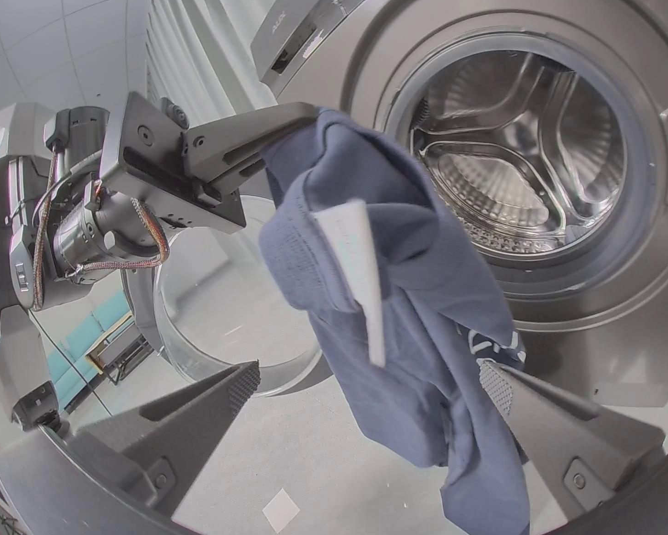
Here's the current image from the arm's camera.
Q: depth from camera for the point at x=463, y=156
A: 47.9 centimeters
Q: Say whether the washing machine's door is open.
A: yes
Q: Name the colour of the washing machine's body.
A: grey
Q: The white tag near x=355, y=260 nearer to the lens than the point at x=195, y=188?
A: yes
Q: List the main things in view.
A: robot arm, grippers, garment, washing machine
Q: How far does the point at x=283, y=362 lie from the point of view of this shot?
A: 43.6 centimeters
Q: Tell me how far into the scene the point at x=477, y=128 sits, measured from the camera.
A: 40.6 centimeters
